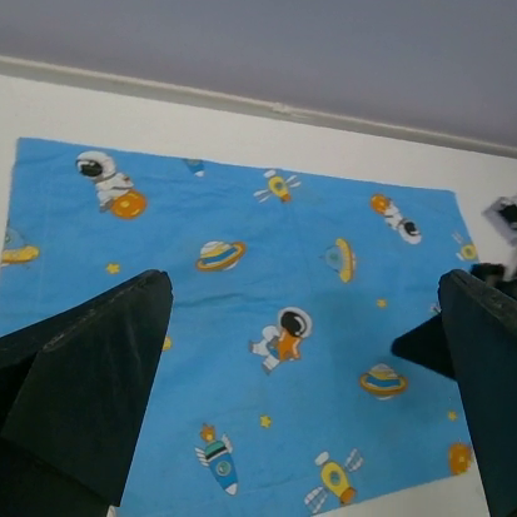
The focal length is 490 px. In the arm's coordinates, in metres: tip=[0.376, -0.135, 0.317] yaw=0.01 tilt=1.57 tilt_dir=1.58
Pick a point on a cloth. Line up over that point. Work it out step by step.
Cloth: at (286, 411)
Where the gripper would land: (136, 473)
Offset right in the picture: about 0.116 m
Offset up in the picture: about 0.062 m
Picture right, in the arm's axes = (cos(yaw), sin(yaw)) = (cos(0.01), sin(0.01)) = (1.000, 0.010)
Picture up, in the arm's axes = (-sin(yaw), cos(yaw)) = (-0.010, 1.000)
Move = offset right * picture right + offset up * picture up = 0.116 * (1.000, 0.010) + 0.062 * (-0.010, 1.000) = (0.115, 0.063) m
Goal = tip + move = (0.376, -0.135) + (0.115, 0.063) = (0.491, -0.072) m
Distance to move = sqrt(0.115^2 + 0.063^2) = 0.131 m
Lined up already (within 0.02 m)? 0.131 >= 0.02, so no
